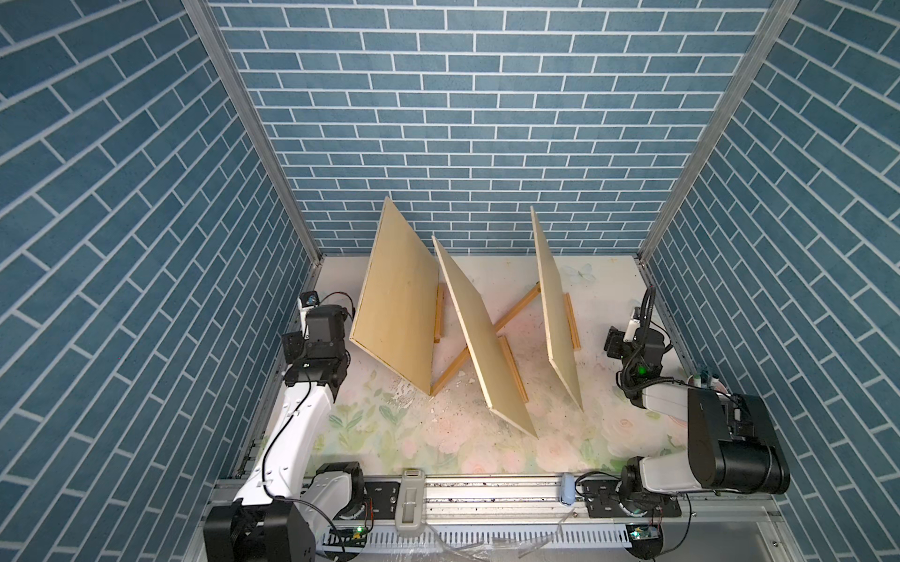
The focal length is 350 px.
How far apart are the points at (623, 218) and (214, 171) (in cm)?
116.5
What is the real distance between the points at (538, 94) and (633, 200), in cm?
47.4
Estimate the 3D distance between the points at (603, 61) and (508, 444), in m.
0.93
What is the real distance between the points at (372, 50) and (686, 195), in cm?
95.7
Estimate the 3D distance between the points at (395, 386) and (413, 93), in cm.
75.0
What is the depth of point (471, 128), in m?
0.92
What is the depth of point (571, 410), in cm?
88.6
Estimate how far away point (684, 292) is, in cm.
106.1
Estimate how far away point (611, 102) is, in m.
0.87
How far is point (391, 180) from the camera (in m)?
1.03
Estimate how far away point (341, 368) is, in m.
0.59
